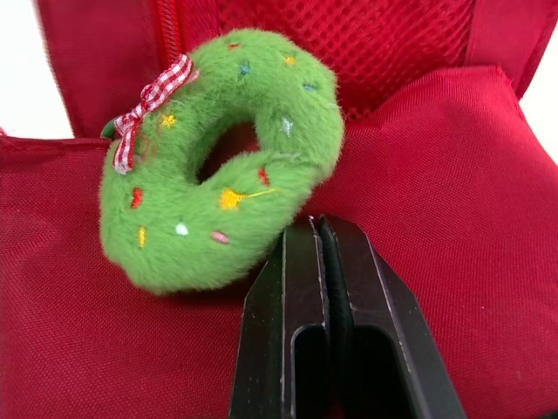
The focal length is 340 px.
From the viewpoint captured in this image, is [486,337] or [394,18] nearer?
[486,337]

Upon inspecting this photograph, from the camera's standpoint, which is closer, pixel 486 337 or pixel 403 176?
pixel 486 337

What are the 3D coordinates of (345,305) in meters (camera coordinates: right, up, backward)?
(0.012, -0.018, -0.061)

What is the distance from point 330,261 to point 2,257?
3.48 inches

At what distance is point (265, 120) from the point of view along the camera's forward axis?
0.289 ft

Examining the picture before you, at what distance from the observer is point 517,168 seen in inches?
4.09

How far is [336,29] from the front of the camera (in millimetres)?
112

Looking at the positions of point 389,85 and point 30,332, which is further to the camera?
point 389,85

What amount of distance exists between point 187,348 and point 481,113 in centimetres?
11.5

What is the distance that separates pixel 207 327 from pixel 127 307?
2.1 centimetres

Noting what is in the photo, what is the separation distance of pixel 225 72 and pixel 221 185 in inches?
1.23

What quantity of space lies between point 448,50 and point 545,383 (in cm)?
10.6

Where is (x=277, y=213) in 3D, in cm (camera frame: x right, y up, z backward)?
(-0.1, -0.1, -8.0)

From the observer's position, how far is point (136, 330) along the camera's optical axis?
8.1 cm

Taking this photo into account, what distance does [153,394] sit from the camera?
76 millimetres

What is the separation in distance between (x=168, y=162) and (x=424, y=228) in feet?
0.237

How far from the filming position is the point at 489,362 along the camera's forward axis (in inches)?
3.02

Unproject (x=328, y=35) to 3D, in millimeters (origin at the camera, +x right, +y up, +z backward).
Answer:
(16, 57, -112)

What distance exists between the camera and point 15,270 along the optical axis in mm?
89

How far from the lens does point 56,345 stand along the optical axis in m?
0.078

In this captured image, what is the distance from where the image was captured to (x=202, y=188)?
0.276ft
